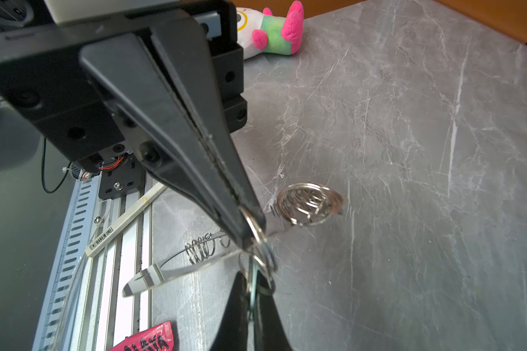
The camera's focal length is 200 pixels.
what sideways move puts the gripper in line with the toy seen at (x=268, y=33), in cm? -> Right: 3.1 cm
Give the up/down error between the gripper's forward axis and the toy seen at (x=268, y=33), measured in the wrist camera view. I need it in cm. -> Up: 13.4 cm
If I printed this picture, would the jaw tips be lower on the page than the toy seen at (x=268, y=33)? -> Yes
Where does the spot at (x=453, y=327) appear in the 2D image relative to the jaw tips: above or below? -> Below
